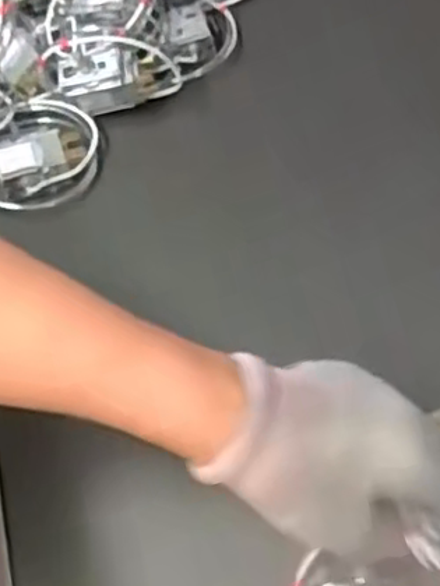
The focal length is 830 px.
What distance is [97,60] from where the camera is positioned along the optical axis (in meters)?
0.514

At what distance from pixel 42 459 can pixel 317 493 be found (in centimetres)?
17.2

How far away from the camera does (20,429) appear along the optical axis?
45.1 centimetres

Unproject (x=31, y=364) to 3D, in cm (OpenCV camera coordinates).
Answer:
(-7.3, 2.8, 33.3)

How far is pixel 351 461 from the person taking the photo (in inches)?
13.47

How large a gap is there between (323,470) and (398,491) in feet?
0.121

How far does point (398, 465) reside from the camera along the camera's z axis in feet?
1.136

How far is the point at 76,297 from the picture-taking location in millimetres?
347

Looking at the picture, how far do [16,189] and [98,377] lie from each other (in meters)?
0.226

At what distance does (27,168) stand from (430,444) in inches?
11.97

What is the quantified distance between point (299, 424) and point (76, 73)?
0.949ft

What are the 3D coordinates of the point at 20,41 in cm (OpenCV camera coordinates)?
(-13.3, -16.9, 56.1)

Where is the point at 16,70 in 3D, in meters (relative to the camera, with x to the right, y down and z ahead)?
(-0.135, -0.149, 0.559)

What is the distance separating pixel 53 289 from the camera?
0.344 m

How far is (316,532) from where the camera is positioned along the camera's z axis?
358 millimetres

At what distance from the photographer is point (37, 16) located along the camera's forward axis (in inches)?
23.15

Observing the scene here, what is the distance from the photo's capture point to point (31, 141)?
1.746ft
